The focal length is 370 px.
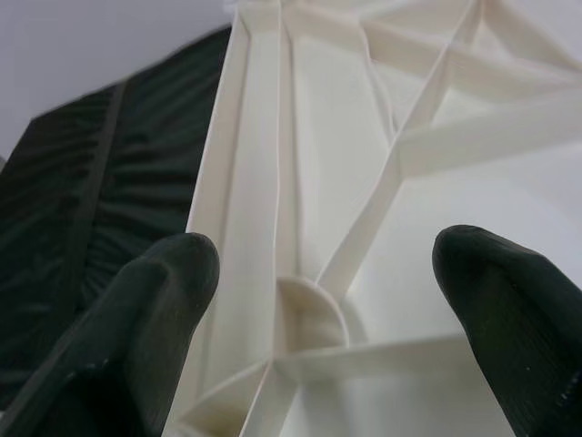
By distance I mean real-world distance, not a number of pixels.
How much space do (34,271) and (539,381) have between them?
0.41m

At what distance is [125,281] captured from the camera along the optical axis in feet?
0.22

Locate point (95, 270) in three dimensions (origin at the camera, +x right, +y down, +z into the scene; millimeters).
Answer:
(-171, 46, 323)

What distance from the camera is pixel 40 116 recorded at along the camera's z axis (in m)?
0.52

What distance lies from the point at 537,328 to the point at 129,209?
37.0 cm

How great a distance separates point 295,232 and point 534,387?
14.0 centimetres

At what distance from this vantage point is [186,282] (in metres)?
0.08

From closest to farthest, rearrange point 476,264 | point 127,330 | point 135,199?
point 127,330 < point 476,264 < point 135,199

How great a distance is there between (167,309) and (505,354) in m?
0.07

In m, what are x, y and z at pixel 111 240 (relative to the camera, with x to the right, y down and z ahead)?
(-0.168, 0.021, 0.344)

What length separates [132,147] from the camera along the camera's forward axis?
46.6 centimetres

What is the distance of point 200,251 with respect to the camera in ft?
0.30

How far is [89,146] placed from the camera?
50.5 cm

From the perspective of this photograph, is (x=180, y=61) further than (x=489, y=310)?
Yes

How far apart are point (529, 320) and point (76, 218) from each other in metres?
0.43

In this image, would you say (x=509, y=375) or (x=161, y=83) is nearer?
(x=509, y=375)

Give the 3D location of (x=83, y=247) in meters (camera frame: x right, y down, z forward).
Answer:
(-0.200, 0.028, 0.354)

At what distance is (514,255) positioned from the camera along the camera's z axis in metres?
0.07

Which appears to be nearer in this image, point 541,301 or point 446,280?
point 541,301

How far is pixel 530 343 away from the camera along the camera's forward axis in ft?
0.21

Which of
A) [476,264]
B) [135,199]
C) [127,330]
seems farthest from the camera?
[135,199]

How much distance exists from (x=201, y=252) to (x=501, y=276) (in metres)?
0.07

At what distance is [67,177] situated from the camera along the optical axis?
0.47m
